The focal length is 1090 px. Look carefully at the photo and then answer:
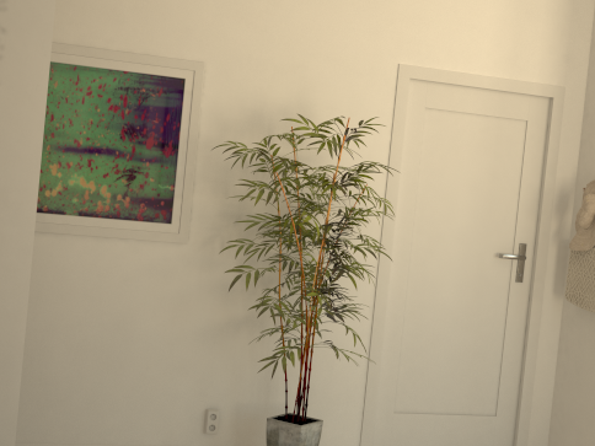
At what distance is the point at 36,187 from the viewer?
3428mm

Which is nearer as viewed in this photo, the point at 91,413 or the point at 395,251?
the point at 91,413

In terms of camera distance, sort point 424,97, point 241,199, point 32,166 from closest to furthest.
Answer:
point 32,166 < point 241,199 < point 424,97

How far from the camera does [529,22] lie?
5704 millimetres

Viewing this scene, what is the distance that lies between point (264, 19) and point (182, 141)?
2.39 feet

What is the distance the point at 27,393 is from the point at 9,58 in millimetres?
2251

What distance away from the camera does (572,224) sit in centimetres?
583

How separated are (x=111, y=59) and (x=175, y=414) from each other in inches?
68.2

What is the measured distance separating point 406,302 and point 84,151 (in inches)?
71.1

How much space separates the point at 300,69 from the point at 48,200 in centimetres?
137

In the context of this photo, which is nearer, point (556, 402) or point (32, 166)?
point (32, 166)

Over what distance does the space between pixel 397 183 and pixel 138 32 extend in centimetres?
149

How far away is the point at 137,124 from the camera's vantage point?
17.1 feet

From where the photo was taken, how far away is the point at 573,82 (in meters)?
5.79

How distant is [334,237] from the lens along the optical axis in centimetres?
518

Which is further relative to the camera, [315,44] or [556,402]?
[556,402]

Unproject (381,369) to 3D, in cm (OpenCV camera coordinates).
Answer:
(44, 76, 565)

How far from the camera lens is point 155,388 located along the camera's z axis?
210 inches

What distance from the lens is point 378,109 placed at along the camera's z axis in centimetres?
553

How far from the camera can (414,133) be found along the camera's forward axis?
5612 mm

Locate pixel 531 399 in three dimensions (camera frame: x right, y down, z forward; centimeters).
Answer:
(127, 96, 584)

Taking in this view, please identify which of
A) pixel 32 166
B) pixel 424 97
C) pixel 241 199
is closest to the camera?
pixel 32 166

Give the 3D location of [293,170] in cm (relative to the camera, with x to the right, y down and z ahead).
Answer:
(-2, -25, 517)
